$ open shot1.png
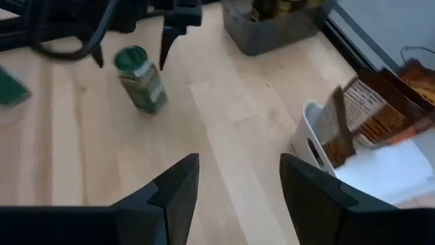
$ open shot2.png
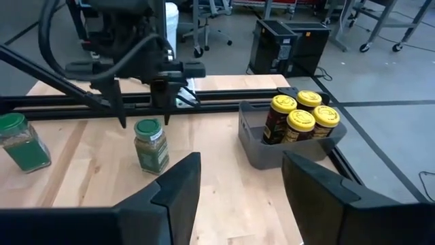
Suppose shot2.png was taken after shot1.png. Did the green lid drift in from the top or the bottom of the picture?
the top
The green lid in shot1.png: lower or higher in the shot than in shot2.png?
higher
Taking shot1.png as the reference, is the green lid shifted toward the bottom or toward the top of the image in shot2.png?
toward the bottom
